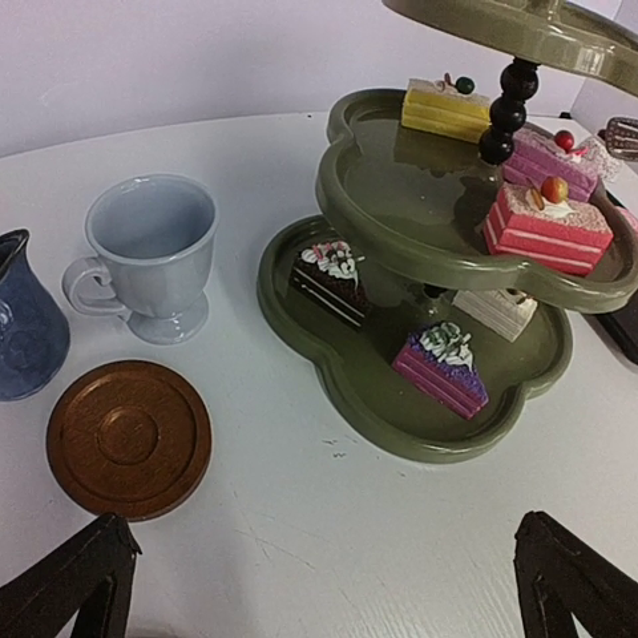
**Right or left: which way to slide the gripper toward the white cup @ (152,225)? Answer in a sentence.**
For alignment with the white cup @ (152,225), the direction of travel is left.

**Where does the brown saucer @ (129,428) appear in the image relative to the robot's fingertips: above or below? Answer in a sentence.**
In the image, the brown saucer @ (129,428) is above the robot's fingertips.

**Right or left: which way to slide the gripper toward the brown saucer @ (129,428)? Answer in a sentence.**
For alignment with the brown saucer @ (129,428), the direction of travel is left.

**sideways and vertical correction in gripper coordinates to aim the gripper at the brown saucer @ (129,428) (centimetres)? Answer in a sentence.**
To center the brown saucer @ (129,428) on the tool axis, the gripper moves 12.7 centimetres left and 9.3 centimetres down.

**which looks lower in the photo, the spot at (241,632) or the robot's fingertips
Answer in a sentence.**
In the photo, the spot at (241,632) appears lower than the robot's fingertips.

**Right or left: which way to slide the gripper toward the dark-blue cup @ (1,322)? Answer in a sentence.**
For alignment with the dark-blue cup @ (1,322), the direction of travel is left.

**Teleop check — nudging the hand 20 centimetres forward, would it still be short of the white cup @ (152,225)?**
Yes.

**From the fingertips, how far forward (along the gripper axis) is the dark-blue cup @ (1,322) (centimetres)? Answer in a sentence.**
Depth-wise, along the approach, the dark-blue cup @ (1,322) lies in front of the fingers by 14.4 centimetres.

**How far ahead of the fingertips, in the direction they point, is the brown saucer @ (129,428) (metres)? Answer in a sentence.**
Only counting the approach direction, the brown saucer @ (129,428) is forward of the fingertip plane by 0.145 metres.

